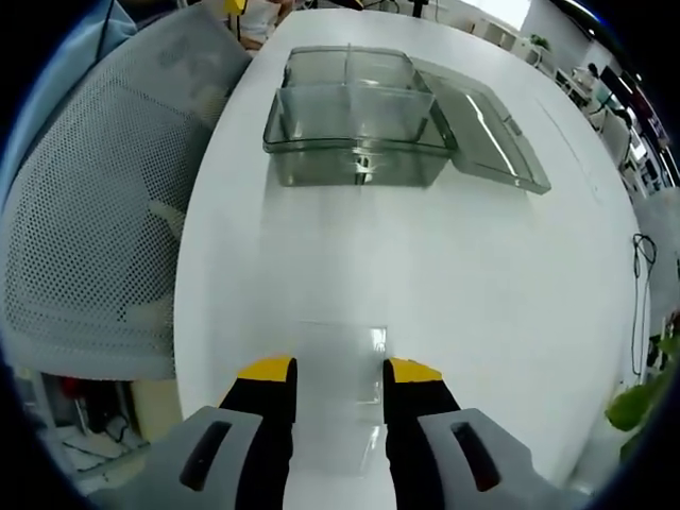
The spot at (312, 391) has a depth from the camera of 11.6 cm.
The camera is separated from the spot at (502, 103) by 16.0 cm.
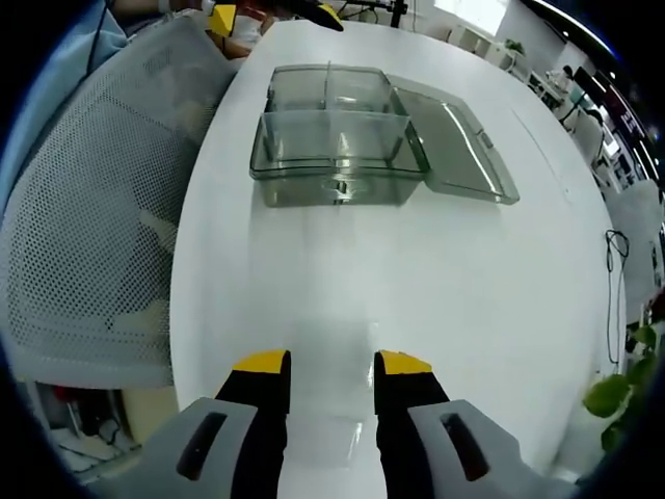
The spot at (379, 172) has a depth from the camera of 12.5 cm.
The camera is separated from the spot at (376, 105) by 19.9 cm.
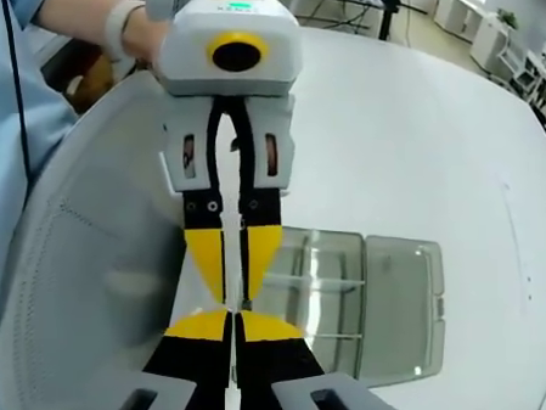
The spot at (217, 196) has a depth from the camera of 14.2 cm.
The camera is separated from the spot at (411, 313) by 24.3 cm.
